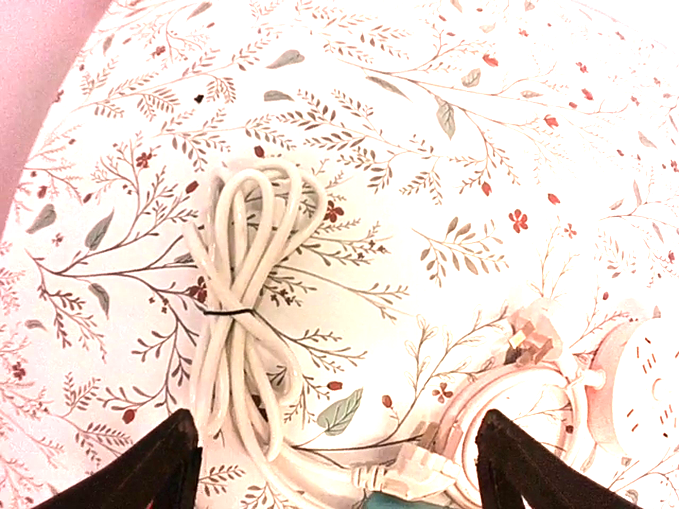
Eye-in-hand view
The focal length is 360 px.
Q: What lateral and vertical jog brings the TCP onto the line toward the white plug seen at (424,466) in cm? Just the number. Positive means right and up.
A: [+4.3, -7.4]
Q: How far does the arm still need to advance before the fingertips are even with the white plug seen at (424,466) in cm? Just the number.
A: 3.2
